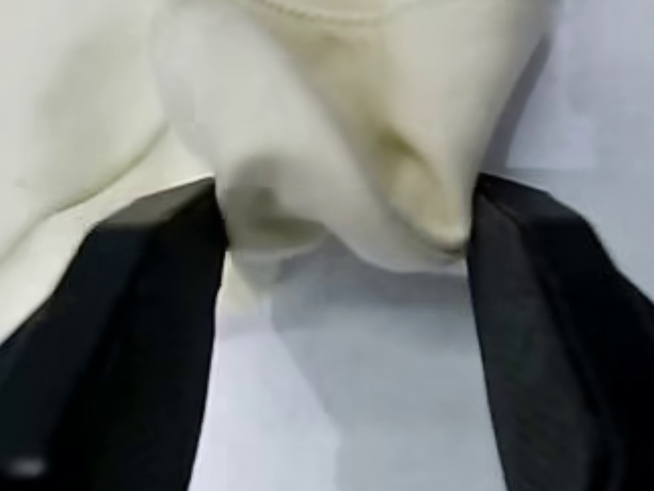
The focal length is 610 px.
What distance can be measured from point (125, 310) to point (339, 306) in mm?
50

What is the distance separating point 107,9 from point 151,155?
0.04 m

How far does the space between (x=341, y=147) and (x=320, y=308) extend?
0.130 feet

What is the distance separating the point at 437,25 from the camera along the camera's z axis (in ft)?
0.29

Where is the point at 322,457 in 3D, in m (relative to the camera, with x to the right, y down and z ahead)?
(0.000, 0.036, 0.109)

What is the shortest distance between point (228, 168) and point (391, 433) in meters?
0.05

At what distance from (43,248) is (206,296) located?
0.194 ft

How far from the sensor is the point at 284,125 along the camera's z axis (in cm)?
8.4

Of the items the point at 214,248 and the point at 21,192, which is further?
the point at 21,192

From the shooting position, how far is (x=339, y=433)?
10.8cm

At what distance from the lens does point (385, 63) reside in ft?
0.30

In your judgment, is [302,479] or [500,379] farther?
[302,479]

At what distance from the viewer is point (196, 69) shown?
0.325 ft

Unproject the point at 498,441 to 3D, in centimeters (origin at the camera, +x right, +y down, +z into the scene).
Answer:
(2.1, 2.4, 7.6)

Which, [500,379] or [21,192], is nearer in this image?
[500,379]

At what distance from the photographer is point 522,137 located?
0.335ft

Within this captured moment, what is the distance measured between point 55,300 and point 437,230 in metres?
0.05

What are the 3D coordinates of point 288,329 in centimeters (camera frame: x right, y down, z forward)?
(-0.7, 1.5, 11.4)

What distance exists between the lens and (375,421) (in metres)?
0.11

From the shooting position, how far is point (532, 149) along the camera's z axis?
10.1 cm

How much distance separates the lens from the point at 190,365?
0.268 feet
